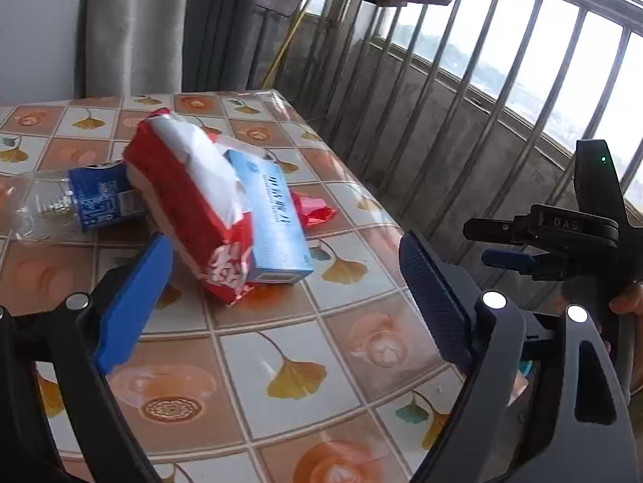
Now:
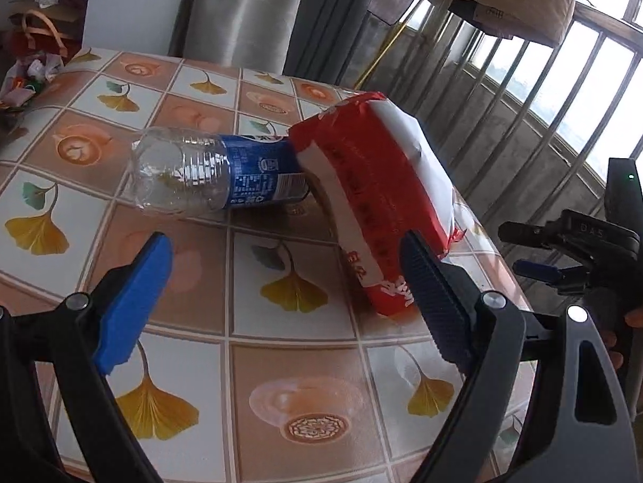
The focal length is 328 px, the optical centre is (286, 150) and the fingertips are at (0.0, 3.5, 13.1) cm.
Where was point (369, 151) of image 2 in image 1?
[161, 162]
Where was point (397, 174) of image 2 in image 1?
[180, 178]
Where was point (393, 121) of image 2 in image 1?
[168, 133]
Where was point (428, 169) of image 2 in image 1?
[200, 168]
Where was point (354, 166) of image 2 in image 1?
[157, 177]
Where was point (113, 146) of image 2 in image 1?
[7, 195]
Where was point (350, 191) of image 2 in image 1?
[161, 199]
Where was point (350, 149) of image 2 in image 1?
[151, 162]
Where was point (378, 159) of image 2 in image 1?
[167, 167]
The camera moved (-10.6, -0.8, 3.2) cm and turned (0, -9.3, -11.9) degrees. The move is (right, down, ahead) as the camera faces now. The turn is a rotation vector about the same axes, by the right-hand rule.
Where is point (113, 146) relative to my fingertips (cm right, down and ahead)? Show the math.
Match in image 1: (7, 195)
Lens distortion: too large to triangulate
Depth ≈ 28.3 cm
Right of the camera ≈ -16.6 cm
Down from the camera ≈ -0.3 cm
From the fingertips = (right, down, depth) − fingertips = (-16.6, -0.3, 28.3) − (0.0, 3.5, 13.1) = (-16.6, -3.8, 15.2) cm
Would the fingertips close on that exact spot? no
